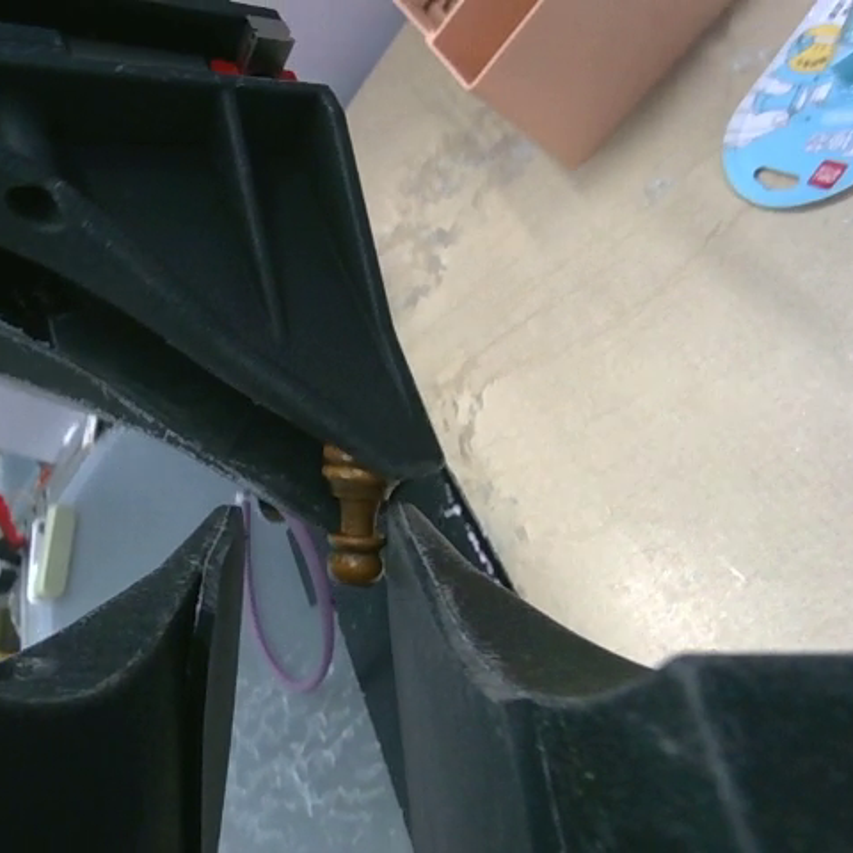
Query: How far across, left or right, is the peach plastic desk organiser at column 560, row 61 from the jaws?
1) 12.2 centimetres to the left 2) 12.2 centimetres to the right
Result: 2
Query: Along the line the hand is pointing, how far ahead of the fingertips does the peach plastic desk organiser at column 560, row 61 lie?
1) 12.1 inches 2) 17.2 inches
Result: 1
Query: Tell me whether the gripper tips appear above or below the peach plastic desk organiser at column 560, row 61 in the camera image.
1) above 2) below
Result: 2
